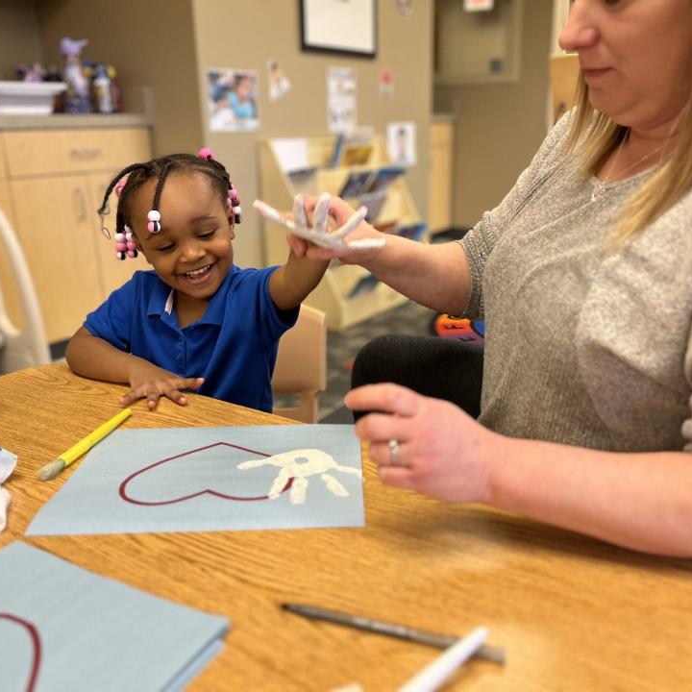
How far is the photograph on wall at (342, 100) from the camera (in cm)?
372.7
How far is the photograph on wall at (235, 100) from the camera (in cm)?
305.9
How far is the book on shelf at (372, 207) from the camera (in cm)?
372.7
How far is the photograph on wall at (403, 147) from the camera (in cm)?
428.9
